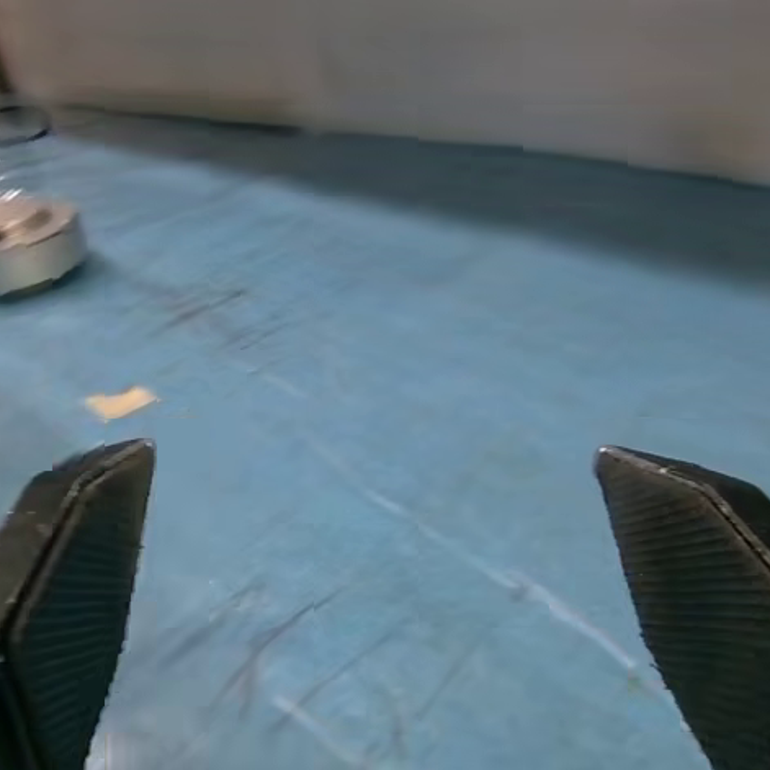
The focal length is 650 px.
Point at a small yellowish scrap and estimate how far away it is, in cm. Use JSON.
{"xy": [123, 401], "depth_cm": 31.3}
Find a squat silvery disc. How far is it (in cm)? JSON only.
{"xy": [13, 247], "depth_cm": 41.7}
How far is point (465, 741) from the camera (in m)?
0.164
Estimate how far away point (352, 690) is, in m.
0.179
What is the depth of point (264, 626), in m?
0.199
